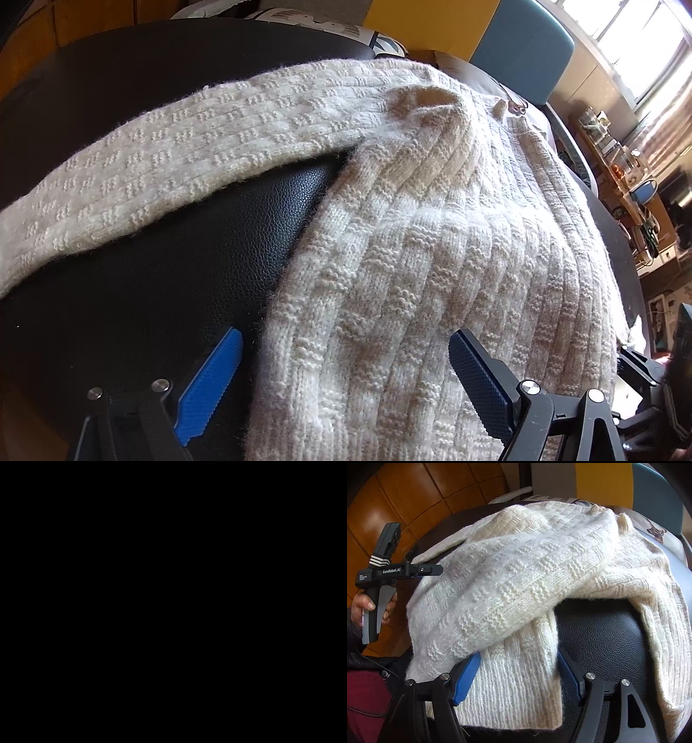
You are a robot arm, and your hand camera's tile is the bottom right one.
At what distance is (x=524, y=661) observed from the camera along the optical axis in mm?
115

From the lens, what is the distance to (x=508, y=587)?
0.104 meters

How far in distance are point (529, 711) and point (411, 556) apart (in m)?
0.807

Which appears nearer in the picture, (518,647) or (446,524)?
(518,647)

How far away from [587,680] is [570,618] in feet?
0.277

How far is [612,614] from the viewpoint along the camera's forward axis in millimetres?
128

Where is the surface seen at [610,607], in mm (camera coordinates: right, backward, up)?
(115, -132, 7)

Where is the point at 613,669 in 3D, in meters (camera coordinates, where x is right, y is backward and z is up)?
(0.101, -0.102, -0.060)

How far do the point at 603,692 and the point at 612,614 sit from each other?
0.352 feet

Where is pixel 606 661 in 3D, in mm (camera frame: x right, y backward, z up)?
(94, -108, -50)

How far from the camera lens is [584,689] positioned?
0.207ft

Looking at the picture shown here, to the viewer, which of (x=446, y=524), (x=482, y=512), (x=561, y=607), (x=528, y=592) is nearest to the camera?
(x=528, y=592)

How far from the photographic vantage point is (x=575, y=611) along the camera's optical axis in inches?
5.63

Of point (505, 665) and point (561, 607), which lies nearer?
point (505, 665)

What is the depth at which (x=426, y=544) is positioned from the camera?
1.631 feet

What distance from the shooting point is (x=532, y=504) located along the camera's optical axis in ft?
0.950

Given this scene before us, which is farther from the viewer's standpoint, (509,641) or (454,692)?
(509,641)

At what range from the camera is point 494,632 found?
0.104 m

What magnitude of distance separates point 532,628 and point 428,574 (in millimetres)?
172

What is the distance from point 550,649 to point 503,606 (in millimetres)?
54

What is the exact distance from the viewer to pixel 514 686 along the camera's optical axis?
0.108 meters

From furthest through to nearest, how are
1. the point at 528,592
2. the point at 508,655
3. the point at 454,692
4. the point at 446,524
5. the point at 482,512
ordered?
the point at 446,524
the point at 482,512
the point at 508,655
the point at 528,592
the point at 454,692

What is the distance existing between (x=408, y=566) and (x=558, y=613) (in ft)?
0.684
